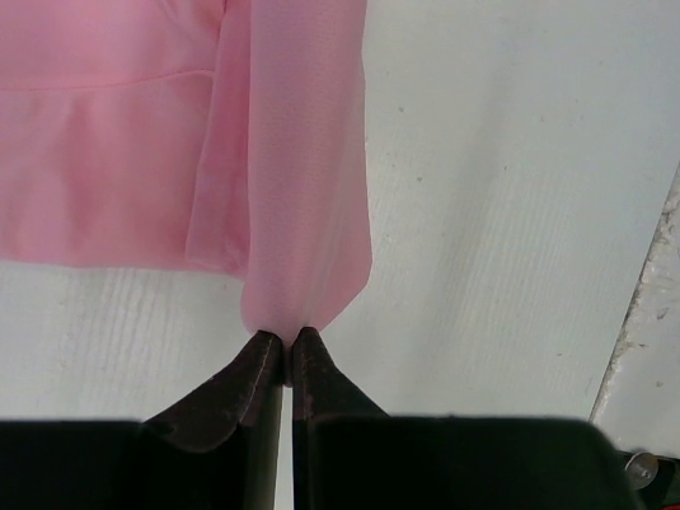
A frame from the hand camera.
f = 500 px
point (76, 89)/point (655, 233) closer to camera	point (76, 89)
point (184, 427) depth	73 mm
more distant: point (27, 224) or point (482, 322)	point (482, 322)
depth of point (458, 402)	321 mm
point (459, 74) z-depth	284 mm
